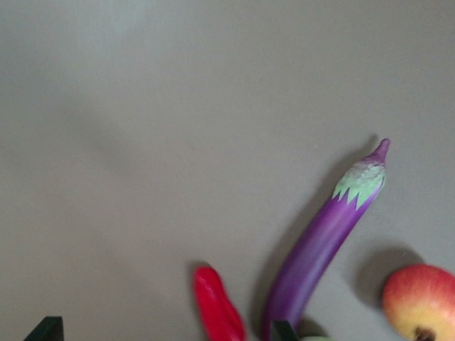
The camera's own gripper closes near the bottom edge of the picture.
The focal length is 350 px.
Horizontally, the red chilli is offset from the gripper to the right.
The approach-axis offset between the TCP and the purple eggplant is 19.1 cm.
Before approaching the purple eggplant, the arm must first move 13.7 cm to the right and 0.1 cm up.
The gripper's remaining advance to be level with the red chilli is 19.9 cm.
